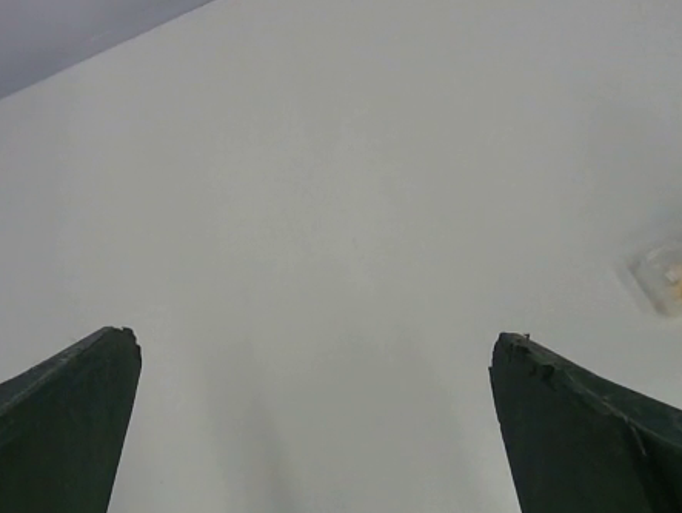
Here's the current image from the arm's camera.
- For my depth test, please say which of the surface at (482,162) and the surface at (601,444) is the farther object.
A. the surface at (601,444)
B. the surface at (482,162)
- B
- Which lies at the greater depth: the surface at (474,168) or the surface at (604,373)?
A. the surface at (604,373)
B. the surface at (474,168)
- B
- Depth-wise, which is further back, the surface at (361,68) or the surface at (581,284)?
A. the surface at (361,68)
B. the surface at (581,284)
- A
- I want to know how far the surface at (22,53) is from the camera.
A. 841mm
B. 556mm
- B
